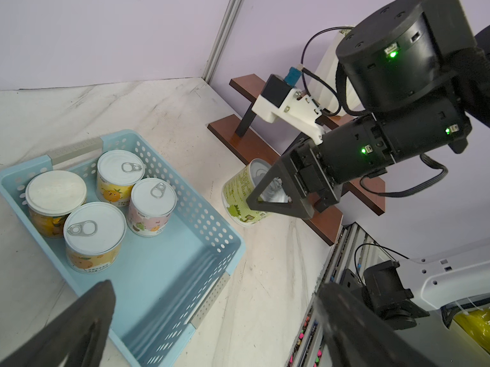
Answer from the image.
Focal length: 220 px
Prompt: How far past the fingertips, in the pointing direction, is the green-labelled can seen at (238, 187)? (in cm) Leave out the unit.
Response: 19.6

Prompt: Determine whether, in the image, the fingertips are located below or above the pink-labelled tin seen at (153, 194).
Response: Below.

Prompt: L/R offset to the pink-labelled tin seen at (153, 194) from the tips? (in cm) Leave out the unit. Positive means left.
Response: 11.2

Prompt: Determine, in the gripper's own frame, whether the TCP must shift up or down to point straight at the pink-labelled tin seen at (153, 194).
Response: down

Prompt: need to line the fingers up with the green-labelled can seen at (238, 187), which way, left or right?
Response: right

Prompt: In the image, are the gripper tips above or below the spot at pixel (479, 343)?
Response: Above.

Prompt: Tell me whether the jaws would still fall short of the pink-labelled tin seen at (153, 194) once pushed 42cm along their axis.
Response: Nope.

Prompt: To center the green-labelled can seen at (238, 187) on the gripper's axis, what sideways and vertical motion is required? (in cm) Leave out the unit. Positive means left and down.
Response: -2.6, 6.5

